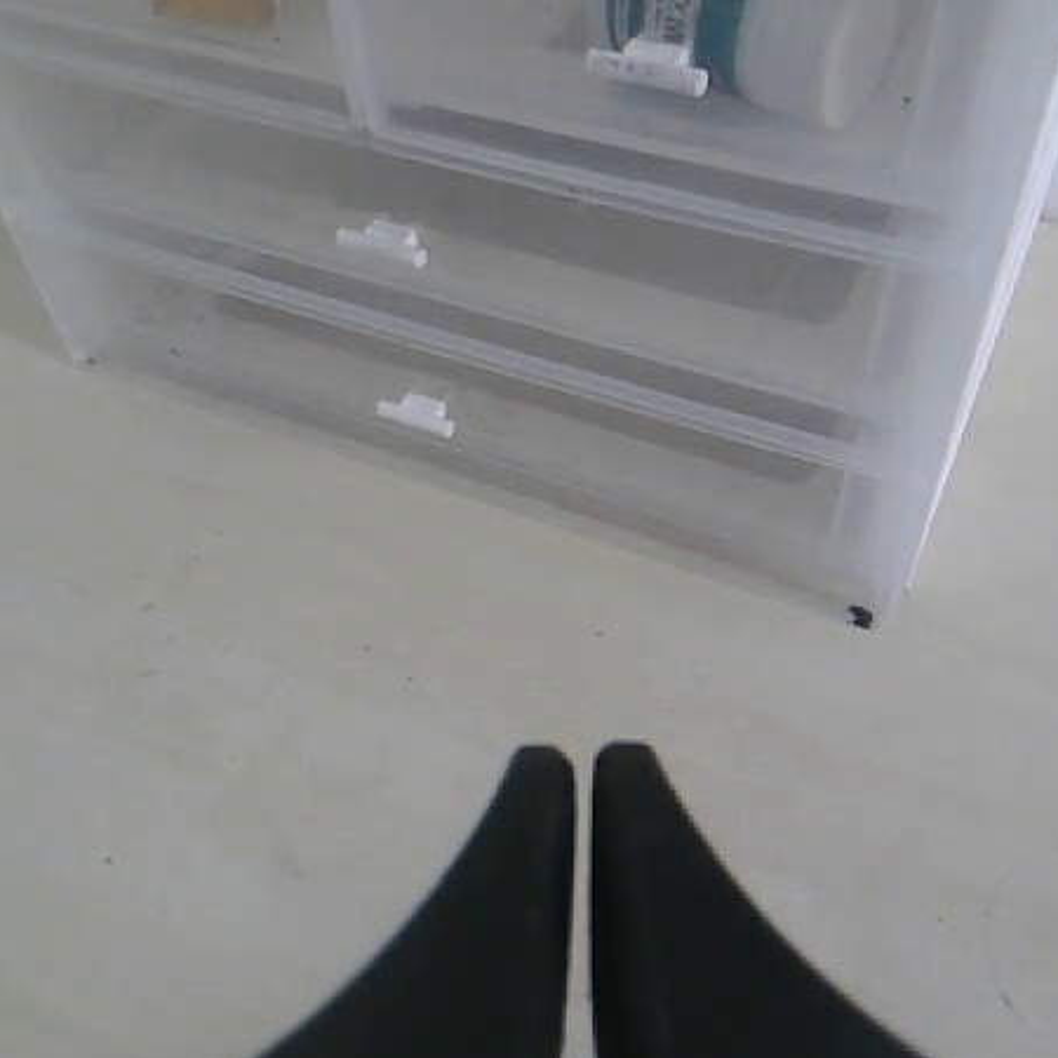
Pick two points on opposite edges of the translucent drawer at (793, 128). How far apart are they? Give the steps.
Physical span ~ 18.1 cm
Opposite edges: (372, 128), (1038, 128)
Apparent span = 1038 - 372 = 666 px
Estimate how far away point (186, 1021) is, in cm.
31.9
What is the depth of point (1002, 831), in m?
0.355
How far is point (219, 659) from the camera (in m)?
0.401
